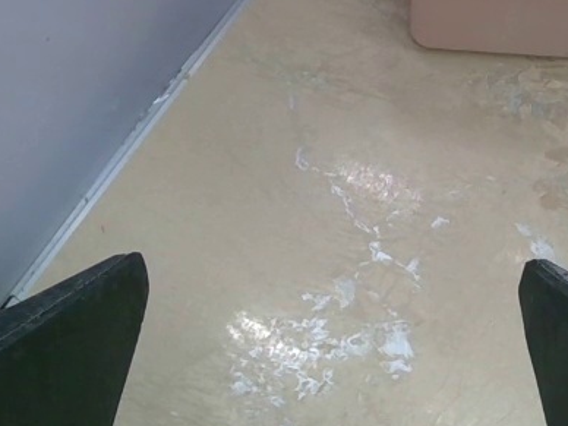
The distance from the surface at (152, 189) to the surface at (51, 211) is 2.7 inches.
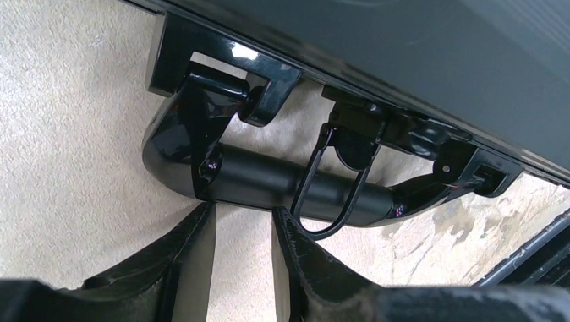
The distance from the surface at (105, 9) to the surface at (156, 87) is 1.9 inches.
